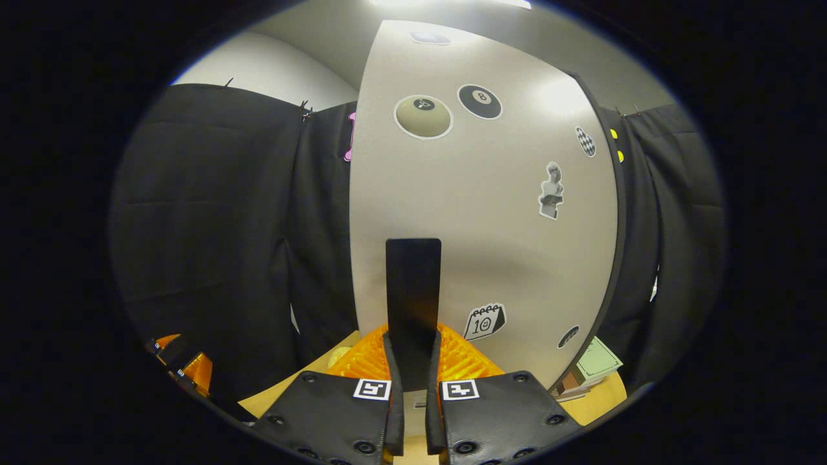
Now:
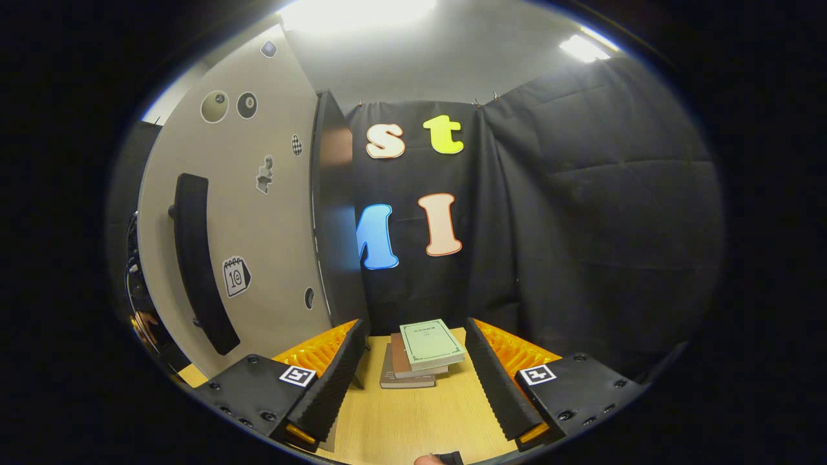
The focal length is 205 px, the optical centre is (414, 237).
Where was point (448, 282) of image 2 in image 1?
hidden
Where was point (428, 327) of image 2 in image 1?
hidden
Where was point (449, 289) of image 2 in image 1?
hidden
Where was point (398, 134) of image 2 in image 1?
hidden
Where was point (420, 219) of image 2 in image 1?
hidden
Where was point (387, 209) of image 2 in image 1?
hidden
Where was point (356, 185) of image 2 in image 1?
hidden
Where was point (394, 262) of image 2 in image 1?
hidden
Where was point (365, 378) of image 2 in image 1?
hidden
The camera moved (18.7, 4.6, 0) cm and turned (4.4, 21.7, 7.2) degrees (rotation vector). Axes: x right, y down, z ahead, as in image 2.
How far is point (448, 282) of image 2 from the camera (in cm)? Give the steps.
Match in image 1: hidden, so can't triangulate
Estimated depth ≈ 87.7 cm
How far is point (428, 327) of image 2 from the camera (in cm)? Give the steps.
Match in image 1: hidden, so can't triangulate
Estimated depth ≈ 68.0 cm
